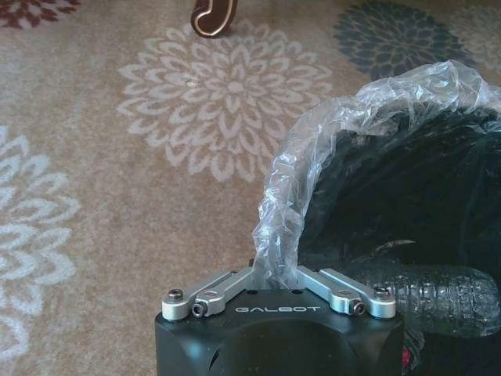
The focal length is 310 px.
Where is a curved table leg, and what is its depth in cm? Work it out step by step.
Position in the image: (213, 15)
Opposite edges: (191, 18), (232, 18)
Size in the image = 232 - 191 = 41 px
Actual size ~ 8.9 cm
Depth = focal length * actual size / size in the image = 310 * 8.9 / 41 = 67.3 cm
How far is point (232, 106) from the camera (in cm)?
61.3
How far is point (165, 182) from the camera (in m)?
0.516
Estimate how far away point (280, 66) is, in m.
0.685
